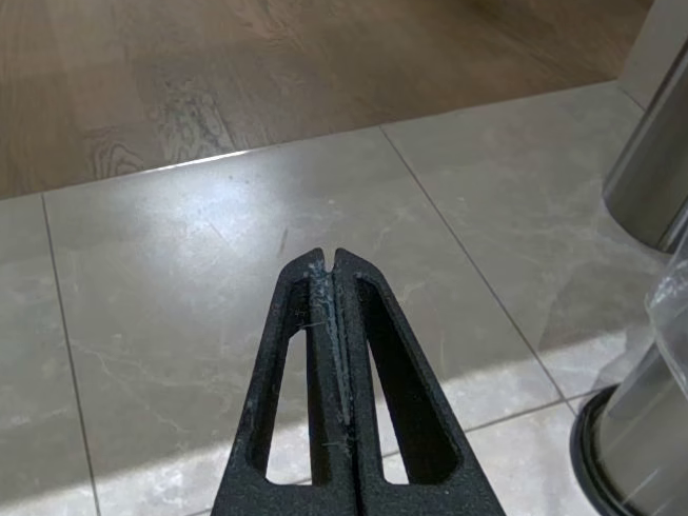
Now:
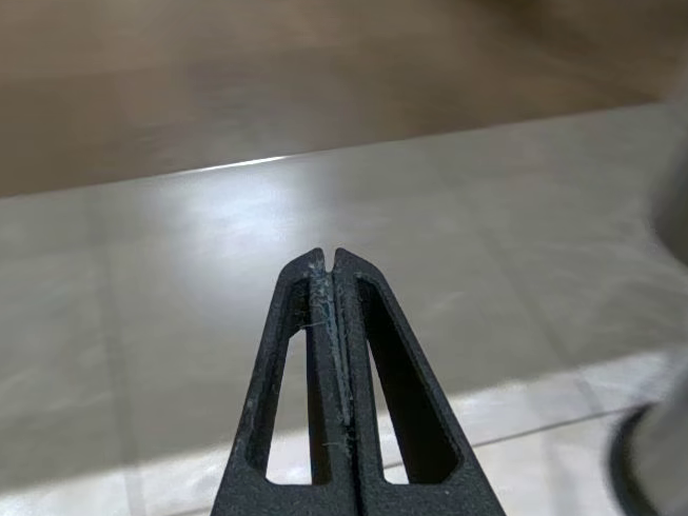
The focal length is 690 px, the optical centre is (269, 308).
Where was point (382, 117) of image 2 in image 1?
[337, 107]
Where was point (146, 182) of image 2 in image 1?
[98, 186]
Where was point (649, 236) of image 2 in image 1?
[607, 216]
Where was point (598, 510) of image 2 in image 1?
[565, 496]
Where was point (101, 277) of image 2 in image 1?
[55, 286]
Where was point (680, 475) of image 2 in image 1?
[643, 459]
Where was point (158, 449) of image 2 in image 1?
[120, 461]
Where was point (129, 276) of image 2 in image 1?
[83, 283]
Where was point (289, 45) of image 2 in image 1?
[240, 37]
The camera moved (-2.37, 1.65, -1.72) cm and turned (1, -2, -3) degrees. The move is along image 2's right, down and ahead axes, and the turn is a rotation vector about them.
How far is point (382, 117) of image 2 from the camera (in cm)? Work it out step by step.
Match in image 1: (337, 107)
Lens distortion: small
Without the rotation = (337, 107) rotated by (-1, 2, 3) degrees = (371, 124)
Disparity in x = 371 − 382 = -11 px
Pixels from centre = 371 − 269 = 102 px
Depth = (focal length × move right − pixels from centre × move ahead) / disparity = (690 × (-2.37) − 102 × (-1.72)) / (-11) = (-1635.3 − (-175.44)) / (-11) = -1459.86 / (-11) = 132.7 cm
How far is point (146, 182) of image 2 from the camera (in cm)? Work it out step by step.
Match in image 1: (98, 186)
Lens distortion: small
Without the rotation = (98, 186) rotated by (-1, 2, 3) degrees = (130, 191)
Disparity in x = 130 − 146 = -16 px
Pixels from centre = 130 − 269 = -139 px
Depth = (focal length × move right − pixels from centre × move ahead) / disparity = (690 × (-2.37) − (-139) × (-1.72)) / (-16) = (-1635.3 − 239.08) / (-16) = -1874.38 / (-16) = 117.1 cm
